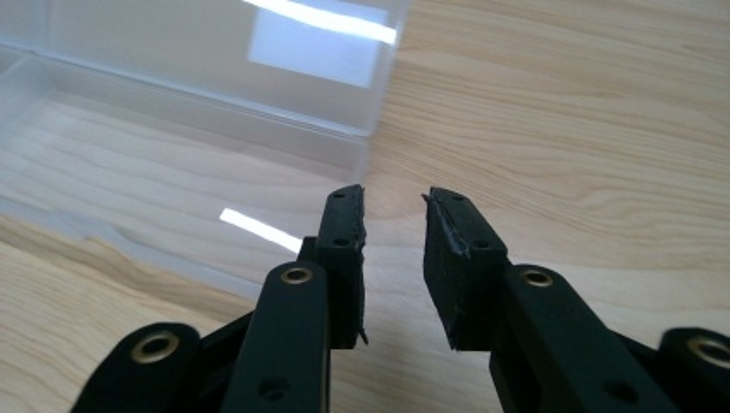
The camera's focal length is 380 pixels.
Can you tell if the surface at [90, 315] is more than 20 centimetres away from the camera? Nope.
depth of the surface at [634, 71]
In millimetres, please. Its depth is about 212 millimetres.
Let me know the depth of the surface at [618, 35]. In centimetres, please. Maybe 23.2 centimetres.
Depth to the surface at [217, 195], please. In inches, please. Roughly 6.2 inches from the viewpoint.
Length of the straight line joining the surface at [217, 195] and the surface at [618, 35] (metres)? Roughly 0.254 metres in a straight line.
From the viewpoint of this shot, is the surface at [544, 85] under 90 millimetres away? Nope.
